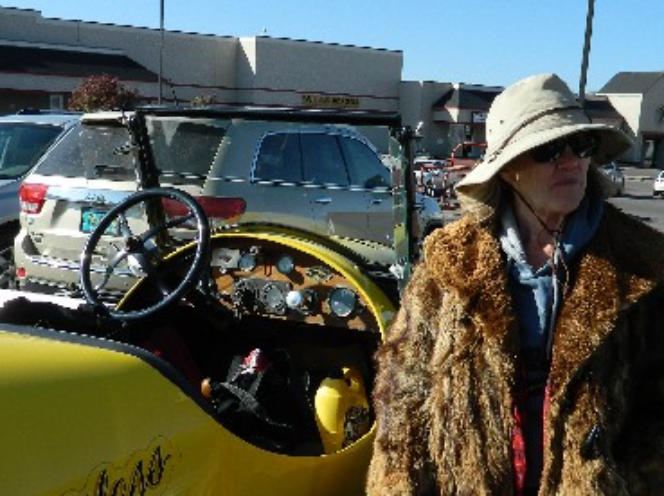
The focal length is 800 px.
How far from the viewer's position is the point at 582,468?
65.2 inches

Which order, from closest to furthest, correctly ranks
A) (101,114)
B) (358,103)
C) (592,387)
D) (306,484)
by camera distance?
(592,387) → (306,484) → (101,114) → (358,103)

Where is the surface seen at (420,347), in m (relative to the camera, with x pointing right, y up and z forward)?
(0.21, -0.24, 1.88)

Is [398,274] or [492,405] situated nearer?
[492,405]

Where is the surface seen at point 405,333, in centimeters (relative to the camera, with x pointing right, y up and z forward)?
(18, -21, 193)

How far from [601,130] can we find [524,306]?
428 millimetres

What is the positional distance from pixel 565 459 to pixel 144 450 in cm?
89

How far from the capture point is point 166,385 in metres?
1.72

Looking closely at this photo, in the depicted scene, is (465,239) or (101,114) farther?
(101,114)

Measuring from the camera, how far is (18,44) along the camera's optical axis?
4027 cm

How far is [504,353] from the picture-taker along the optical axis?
5.73 ft

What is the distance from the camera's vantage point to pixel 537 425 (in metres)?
1.80

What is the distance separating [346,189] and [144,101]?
32.4 m

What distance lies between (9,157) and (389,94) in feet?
130

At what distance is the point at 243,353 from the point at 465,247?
1804 millimetres

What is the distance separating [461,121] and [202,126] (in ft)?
153

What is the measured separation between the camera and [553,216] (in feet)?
6.09

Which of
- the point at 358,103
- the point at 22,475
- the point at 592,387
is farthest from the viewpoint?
the point at 358,103

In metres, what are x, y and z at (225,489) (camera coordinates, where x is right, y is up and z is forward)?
(-0.25, -0.56, 1.84)

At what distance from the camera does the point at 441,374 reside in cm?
180

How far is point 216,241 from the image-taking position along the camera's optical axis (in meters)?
3.61

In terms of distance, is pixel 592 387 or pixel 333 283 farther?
pixel 333 283

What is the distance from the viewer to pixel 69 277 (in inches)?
264
